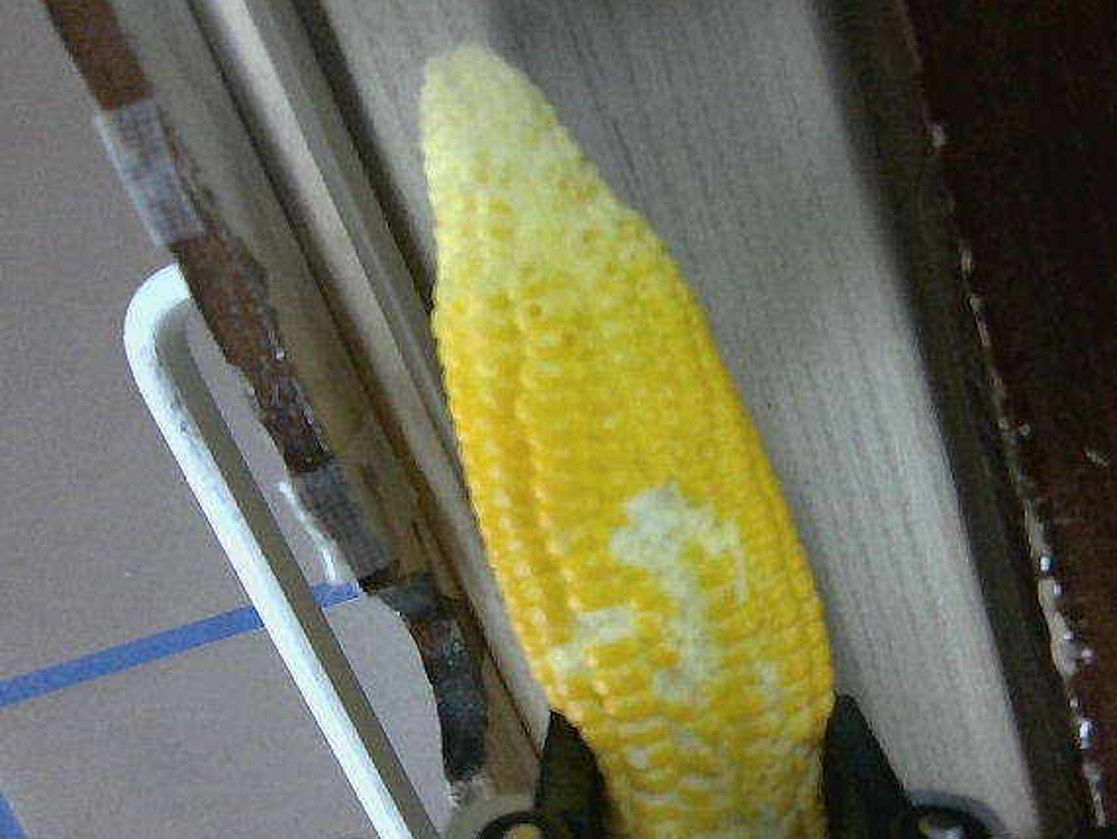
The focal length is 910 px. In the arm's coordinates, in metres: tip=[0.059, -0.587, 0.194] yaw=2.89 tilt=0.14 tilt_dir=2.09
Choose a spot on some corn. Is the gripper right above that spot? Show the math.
Corn: at (647, 553)
Where the gripper would land: (702, 751)
Gap right in the image: about -0.011 m
Gap up in the image: about 0.044 m
Image right, in the arm's axes = (cos(yaw), sin(yaw)) = (cos(2.89), sin(2.89)) = (-0.969, 0.249)
Image up, in the arm's axes = (-sin(yaw), cos(yaw)) = (-0.249, -0.969)
Move = gap right * image right + gap up * image up = -0.011 * (-0.969, 0.249) + 0.044 * (-0.249, -0.969) = (0.000, -0.045) m
Goal = tip + move = (0.059, -0.587) + (0.000, -0.045) = (0.059, -0.632) m
Length of the move = sqrt(0.000^2 + (-0.045)^2) = 0.045 m
Lined up (within 0.02 m)? 0.045 >= 0.02, so no
